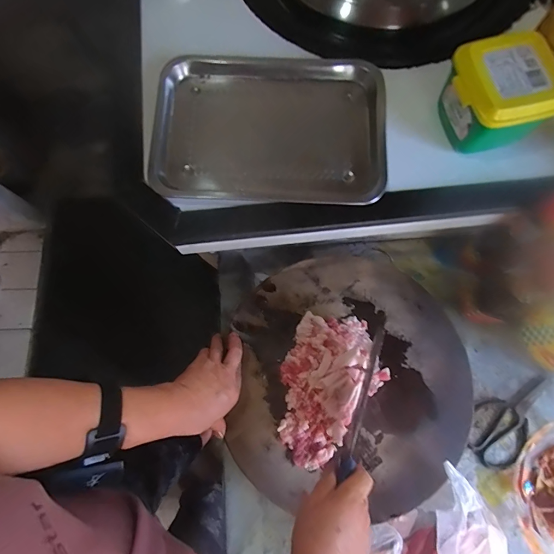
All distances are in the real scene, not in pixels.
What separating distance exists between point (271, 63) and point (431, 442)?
0.598 m

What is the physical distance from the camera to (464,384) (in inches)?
20.83

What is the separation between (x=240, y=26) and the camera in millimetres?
585

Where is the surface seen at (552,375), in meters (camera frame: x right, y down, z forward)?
(0.447, 0.159, 0.588)

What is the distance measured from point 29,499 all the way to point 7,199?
3.819 ft

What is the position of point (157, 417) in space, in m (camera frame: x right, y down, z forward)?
(-0.128, 0.150, 0.388)

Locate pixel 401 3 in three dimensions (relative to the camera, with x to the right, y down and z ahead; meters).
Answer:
(0.197, -0.435, 0.574)

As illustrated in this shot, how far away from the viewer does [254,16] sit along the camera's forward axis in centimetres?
58.6

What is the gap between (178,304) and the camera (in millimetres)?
1374

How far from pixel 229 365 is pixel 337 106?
1.316 ft

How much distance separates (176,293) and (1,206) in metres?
0.602

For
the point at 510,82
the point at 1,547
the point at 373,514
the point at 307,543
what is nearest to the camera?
the point at 1,547

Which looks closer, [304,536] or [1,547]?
[1,547]

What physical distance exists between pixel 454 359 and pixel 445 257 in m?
0.193

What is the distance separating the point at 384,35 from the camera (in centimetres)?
59.0

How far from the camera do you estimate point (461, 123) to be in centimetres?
46.5

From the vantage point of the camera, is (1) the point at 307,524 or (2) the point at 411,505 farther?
(2) the point at 411,505

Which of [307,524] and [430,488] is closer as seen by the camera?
[307,524]

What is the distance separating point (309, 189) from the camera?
0.500m

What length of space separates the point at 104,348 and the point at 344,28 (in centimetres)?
123.5

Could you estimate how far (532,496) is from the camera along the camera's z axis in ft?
1.780

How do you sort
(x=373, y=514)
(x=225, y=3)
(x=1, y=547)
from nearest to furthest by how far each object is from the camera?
1. (x=1, y=547)
2. (x=373, y=514)
3. (x=225, y=3)

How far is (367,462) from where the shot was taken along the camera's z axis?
50.6 centimetres
